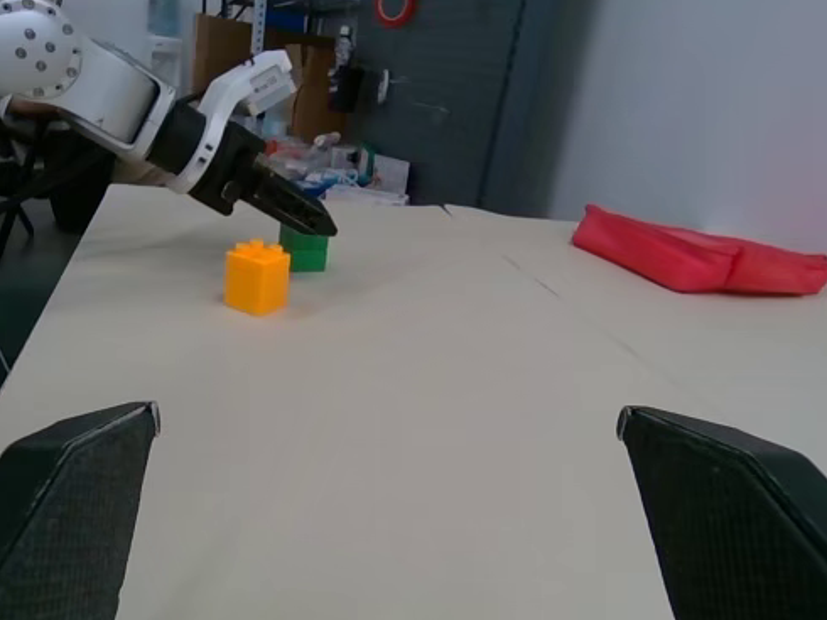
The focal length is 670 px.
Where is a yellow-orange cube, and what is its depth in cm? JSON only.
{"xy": [259, 269], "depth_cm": 40.7}
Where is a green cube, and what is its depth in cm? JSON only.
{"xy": [308, 249], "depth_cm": 50.1}
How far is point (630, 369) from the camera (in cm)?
43.2
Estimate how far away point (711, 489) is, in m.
0.078
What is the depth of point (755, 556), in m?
0.070
